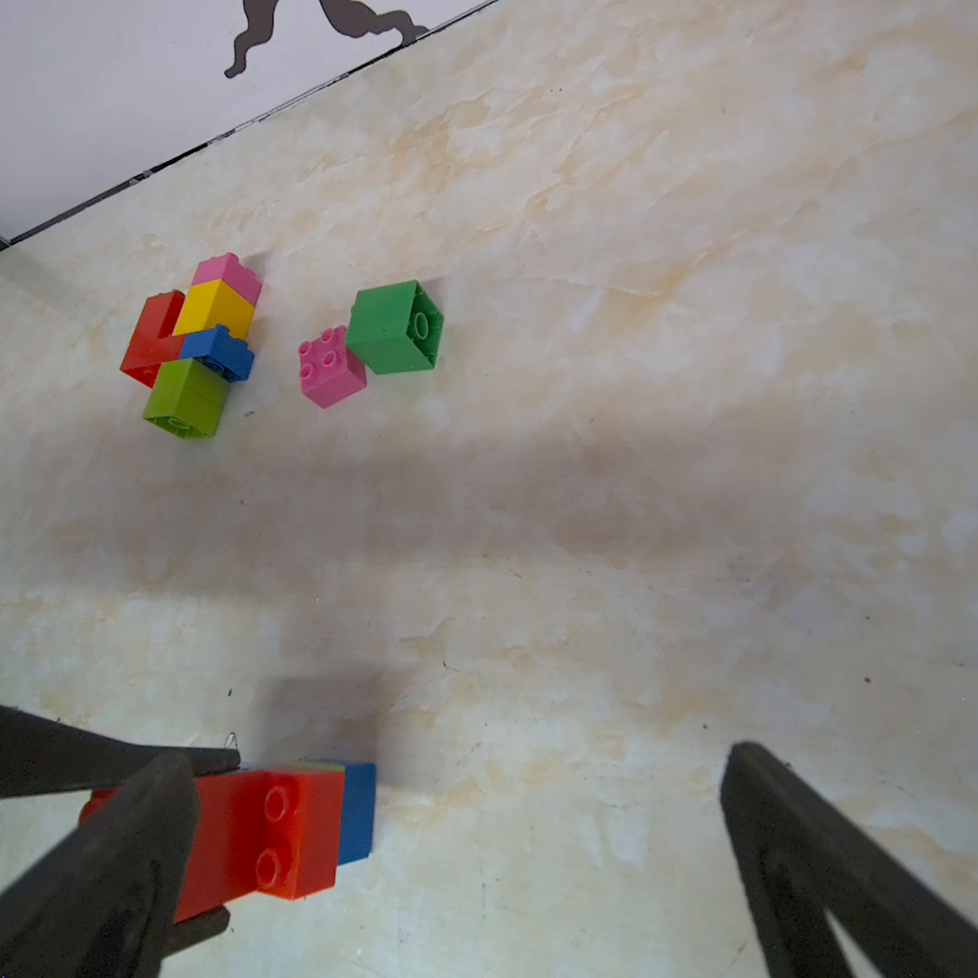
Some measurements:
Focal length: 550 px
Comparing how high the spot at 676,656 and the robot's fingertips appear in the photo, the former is higher.
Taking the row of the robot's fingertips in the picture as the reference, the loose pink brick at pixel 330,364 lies above it.
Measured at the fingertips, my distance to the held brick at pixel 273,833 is 0.118 metres.
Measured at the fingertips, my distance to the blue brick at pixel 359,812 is 0.152 metres.
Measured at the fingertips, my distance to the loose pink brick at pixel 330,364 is 0.248 metres.
